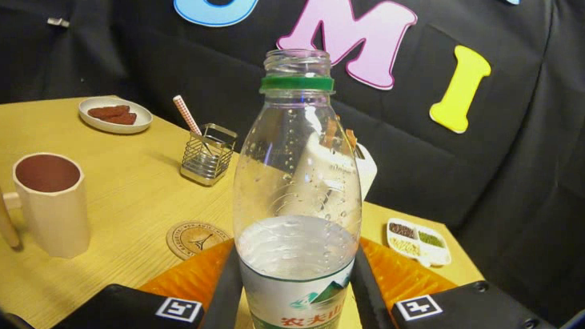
the round coaster seen at column 195, row 238 ↔ the table seen at column 124, row 210 distance (cm): 11.8
extra camera distance point column 396, row 190 compared to point column 301, row 109 (cm): 64.5
measured depth of the table seen at column 124, row 210 (cm): 30.9
